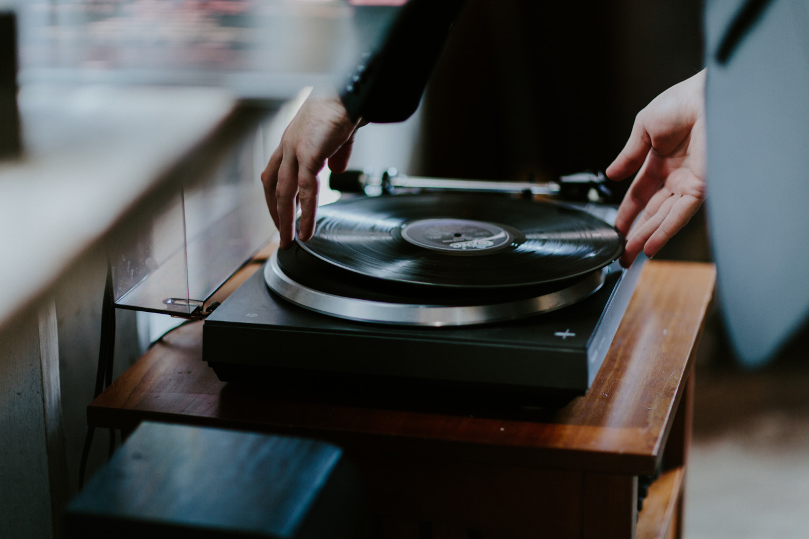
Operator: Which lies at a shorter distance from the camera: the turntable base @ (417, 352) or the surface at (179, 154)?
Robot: The turntable base @ (417, 352)
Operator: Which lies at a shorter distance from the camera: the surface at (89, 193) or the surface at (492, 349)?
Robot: The surface at (492, 349)
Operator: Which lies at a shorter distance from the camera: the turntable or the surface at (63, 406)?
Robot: The turntable
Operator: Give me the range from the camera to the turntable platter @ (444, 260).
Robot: About 100.3 cm
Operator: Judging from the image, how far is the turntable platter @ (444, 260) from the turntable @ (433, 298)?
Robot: About 6.7 cm
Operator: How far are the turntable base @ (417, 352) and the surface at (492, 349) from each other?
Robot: About 6.2 cm
